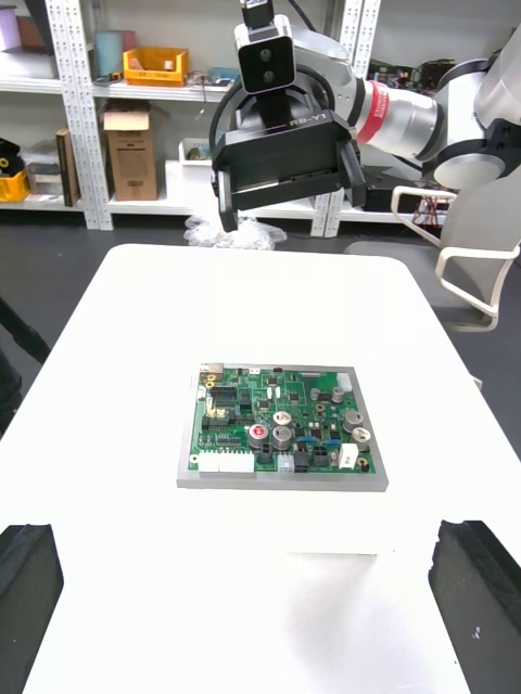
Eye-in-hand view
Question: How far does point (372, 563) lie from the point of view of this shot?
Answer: Roughly 47.9 cm.

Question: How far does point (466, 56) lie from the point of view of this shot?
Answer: Roughly 257.3 cm.

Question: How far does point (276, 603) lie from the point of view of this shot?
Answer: Roughly 44.0 cm.

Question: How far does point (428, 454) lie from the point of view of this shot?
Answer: Roughly 60.7 cm.

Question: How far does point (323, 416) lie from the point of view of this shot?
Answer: Roughly 46.1 cm.

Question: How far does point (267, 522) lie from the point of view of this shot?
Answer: Roughly 51.1 cm.

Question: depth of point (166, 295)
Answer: Roughly 89.2 cm.

